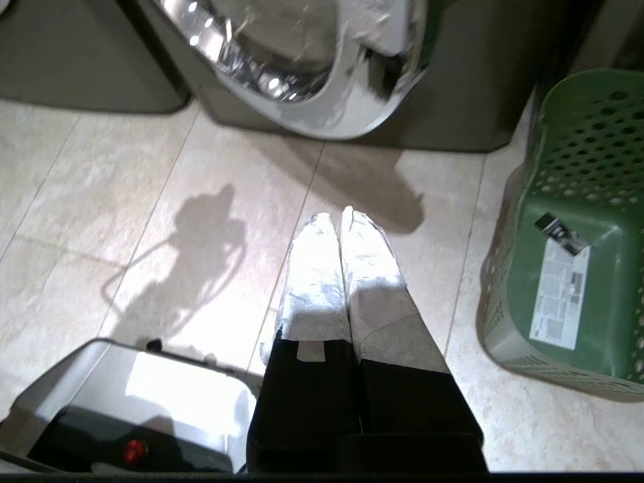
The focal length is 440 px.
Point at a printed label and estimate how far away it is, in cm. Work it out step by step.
Location: (555, 327)
Endpoints: (551, 344), (568, 252)
Apparent size = √((568 − 551)² + (344 − 252)²) = 94 px
True size ≈ 17.0 cm
Distance = focal length × true size ÷ apparent size = 440 × 17.0 ÷ 94 = 79.6 cm
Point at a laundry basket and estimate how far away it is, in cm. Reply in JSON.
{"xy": [626, 176], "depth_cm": 68.3}
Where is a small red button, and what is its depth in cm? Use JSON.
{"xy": [137, 448], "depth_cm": 54.1}
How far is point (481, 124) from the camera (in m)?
0.791
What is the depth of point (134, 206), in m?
1.005
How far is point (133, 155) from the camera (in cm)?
106.4
